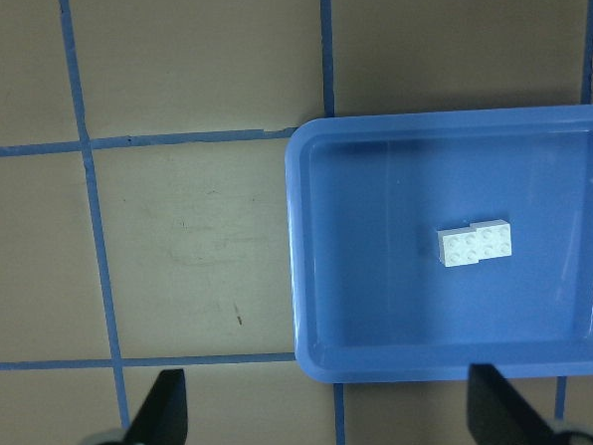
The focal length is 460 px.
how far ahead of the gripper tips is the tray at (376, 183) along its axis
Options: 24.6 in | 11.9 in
11.9 in
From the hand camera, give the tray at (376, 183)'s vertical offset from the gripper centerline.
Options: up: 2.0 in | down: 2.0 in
up: 2.0 in
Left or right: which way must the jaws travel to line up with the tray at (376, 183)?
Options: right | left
right
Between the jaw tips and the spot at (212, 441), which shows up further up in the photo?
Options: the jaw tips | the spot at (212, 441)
the jaw tips
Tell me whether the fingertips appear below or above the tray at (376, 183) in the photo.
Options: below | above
below
